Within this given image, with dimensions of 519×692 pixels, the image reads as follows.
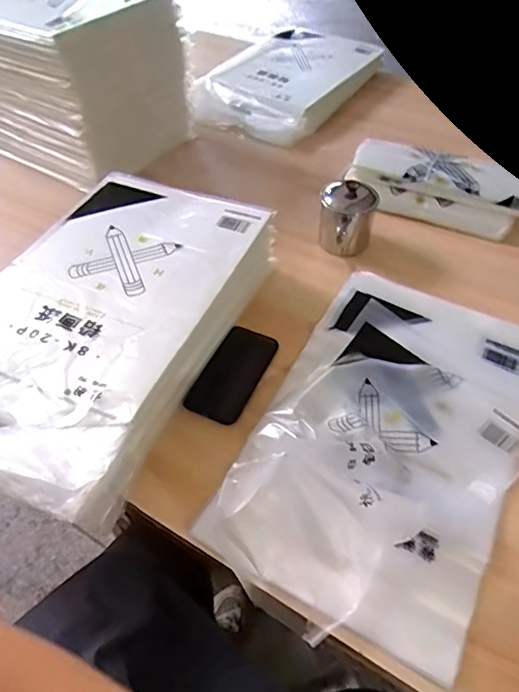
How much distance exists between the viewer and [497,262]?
2.942ft

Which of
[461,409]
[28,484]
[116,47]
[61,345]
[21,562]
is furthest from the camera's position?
[21,562]

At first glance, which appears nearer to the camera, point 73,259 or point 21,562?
point 73,259

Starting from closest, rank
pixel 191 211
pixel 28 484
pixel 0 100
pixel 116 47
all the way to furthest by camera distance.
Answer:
1. pixel 28 484
2. pixel 191 211
3. pixel 116 47
4. pixel 0 100

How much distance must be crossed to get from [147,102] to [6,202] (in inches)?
13.83

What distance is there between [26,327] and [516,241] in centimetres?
80.6

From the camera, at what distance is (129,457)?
1.855 feet

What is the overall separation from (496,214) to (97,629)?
2.811ft

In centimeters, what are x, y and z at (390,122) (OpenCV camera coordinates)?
(30.5, -52.1, 117.9)

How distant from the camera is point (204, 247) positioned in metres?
0.691

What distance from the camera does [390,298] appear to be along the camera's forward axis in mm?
773

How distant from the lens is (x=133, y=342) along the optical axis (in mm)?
579

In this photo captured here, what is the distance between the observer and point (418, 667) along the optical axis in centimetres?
47.4

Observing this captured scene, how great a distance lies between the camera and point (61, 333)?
59.1cm

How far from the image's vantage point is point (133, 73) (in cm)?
90.8

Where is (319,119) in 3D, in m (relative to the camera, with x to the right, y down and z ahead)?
(0.133, -0.504, 1.125)

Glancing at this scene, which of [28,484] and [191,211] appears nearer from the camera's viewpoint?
[28,484]

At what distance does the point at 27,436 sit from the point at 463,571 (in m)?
0.472

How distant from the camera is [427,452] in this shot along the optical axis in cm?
60.8

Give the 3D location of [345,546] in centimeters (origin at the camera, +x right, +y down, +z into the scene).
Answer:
(8.3, 19.5, 49.2)

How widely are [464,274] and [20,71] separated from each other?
85.9 centimetres

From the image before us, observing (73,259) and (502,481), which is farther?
(73,259)

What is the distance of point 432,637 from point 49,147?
3.421 ft
